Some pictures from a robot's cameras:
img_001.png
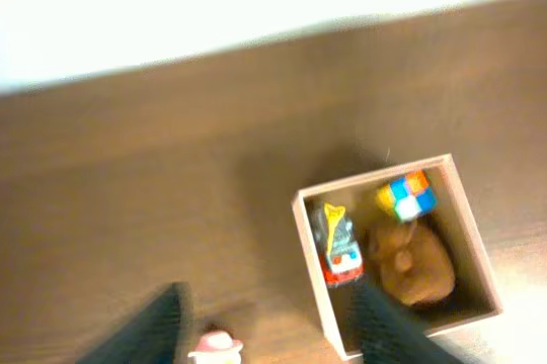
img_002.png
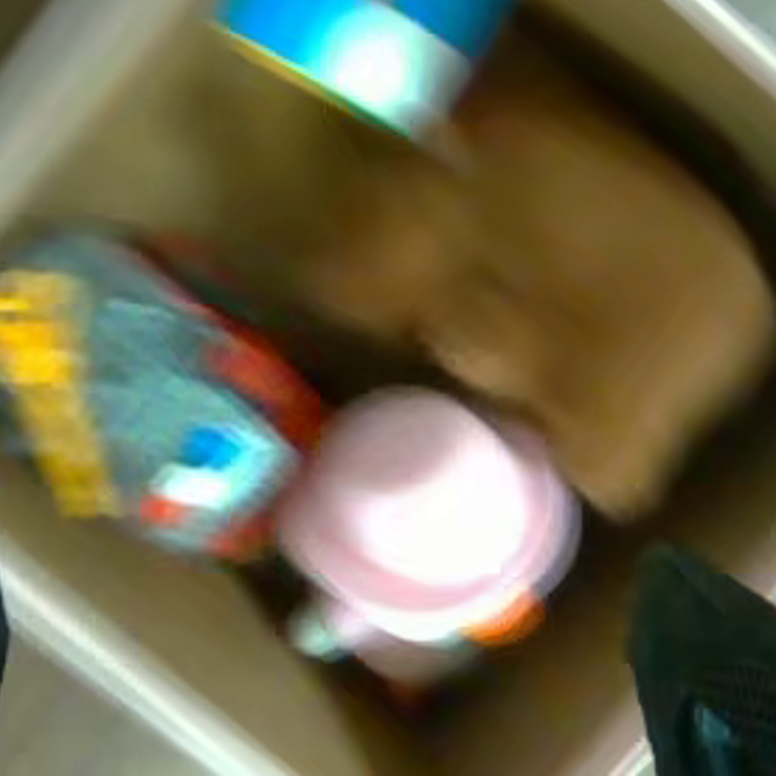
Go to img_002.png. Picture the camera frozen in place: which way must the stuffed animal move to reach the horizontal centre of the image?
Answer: Left.
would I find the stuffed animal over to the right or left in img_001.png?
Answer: Right.
